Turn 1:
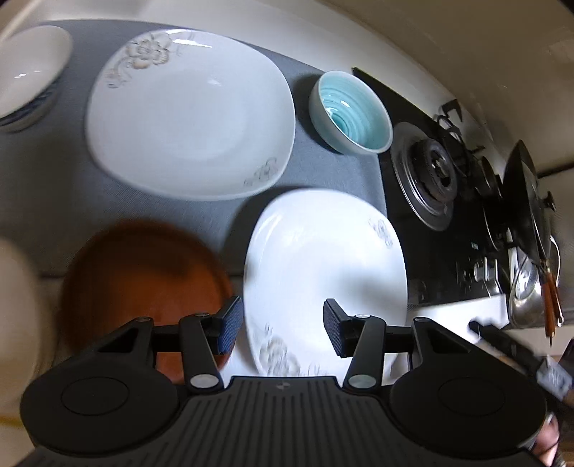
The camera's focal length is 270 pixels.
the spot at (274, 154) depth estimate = 23.9 cm
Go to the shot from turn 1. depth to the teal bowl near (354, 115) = 32.5 cm
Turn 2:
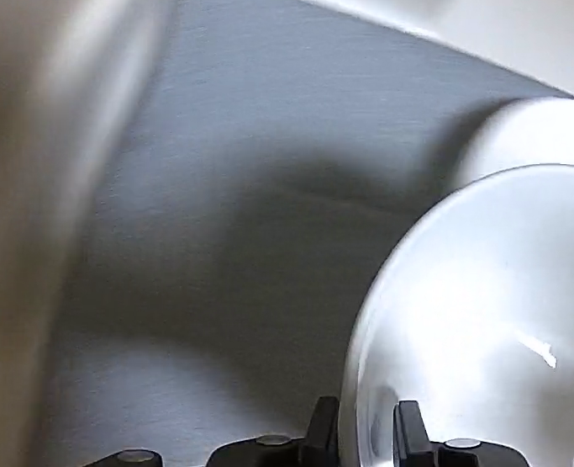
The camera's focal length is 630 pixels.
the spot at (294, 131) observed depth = 26.9 cm
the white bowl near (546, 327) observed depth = 17.1 cm
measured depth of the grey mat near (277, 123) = 26.9 cm
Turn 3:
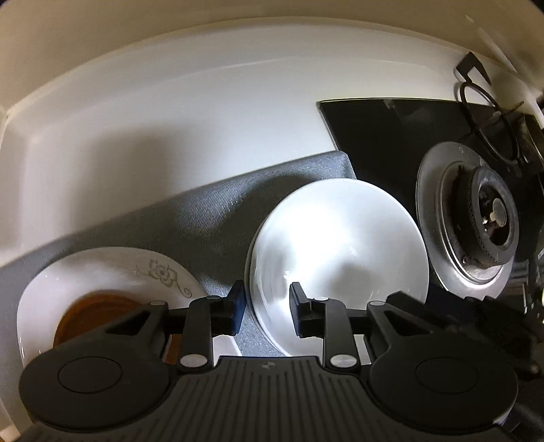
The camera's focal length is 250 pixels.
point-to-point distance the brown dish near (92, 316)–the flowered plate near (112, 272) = 4.2 cm
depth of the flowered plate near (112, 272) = 15.0 cm
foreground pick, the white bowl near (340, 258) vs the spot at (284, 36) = The white bowl near (340, 258)
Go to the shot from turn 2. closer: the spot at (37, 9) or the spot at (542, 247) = The spot at (542, 247)
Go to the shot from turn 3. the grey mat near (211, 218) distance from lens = 18.2 cm
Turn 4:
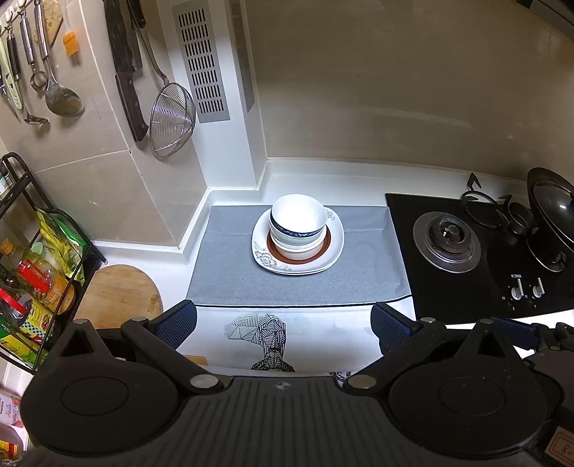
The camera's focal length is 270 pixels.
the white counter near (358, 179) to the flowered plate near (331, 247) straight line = 31.1 cm
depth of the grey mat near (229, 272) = 61.2 cm
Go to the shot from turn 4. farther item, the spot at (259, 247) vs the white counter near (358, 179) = The white counter near (358, 179)
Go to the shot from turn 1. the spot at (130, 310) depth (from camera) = 17.2 cm
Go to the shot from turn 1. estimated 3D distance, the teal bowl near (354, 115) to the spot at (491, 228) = 54.9 cm
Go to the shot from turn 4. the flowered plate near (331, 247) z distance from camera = 60.9 cm
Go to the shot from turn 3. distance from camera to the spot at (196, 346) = 6.6 cm
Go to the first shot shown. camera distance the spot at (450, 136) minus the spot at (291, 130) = 30.0 cm
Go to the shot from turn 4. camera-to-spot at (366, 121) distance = 67.8 cm
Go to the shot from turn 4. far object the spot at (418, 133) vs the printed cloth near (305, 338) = The spot at (418, 133)
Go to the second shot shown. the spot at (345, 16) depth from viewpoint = 29.7 cm
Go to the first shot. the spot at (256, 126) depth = 24.6 cm
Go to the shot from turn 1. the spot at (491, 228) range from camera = 57.6 cm
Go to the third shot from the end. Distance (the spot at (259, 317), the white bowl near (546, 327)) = 10.8 cm
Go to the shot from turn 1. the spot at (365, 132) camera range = 33.2 cm
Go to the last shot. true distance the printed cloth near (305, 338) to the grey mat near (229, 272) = 23.0 cm
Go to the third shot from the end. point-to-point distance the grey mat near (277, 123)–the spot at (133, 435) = 14.0 cm
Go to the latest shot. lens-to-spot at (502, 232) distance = 62.3 cm
